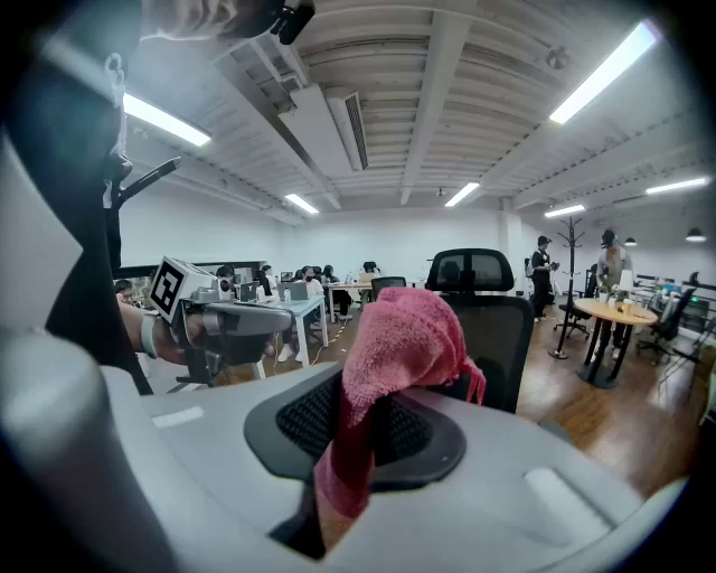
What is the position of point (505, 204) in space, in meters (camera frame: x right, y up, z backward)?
(3.854, 2.059, -3.396)

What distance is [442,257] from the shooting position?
613mm

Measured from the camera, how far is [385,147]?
2122 millimetres

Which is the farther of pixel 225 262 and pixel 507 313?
pixel 225 262

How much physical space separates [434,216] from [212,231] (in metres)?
4.80

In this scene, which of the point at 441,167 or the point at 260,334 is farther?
the point at 441,167

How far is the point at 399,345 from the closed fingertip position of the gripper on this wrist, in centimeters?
4.3

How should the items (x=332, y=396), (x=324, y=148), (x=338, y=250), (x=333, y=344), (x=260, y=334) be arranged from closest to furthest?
(x=332, y=396)
(x=260, y=334)
(x=324, y=148)
(x=333, y=344)
(x=338, y=250)

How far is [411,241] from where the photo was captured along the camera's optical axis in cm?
398.7

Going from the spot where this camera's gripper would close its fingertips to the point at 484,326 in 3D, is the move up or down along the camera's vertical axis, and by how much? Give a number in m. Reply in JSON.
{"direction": "down", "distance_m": 0.109}

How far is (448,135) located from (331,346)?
3393 millimetres

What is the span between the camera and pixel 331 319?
3305 millimetres

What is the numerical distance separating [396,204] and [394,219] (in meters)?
0.41

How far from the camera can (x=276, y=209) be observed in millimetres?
3212

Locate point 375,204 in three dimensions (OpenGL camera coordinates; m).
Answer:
(0.408, 1.965, -4.022)

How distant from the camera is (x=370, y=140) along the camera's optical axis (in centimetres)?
197.1

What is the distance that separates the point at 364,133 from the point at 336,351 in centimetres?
273.6

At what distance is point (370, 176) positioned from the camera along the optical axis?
119.47 inches

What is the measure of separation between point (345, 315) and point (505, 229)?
15.067 ft

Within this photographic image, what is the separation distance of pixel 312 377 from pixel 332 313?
3.31m

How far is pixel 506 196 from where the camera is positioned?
335.1cm

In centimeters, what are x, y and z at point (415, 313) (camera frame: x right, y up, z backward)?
(3.0, -1.7, -8.6)

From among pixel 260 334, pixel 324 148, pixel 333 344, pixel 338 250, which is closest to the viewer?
pixel 260 334

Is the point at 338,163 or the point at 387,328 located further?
the point at 338,163

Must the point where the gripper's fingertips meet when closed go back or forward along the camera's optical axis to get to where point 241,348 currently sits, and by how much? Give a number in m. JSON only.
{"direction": "forward", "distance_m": 0.059}

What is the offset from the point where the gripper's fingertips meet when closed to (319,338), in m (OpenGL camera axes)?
(-0.583, -0.785, -2.295)

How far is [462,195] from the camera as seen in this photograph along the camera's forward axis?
2.54 m
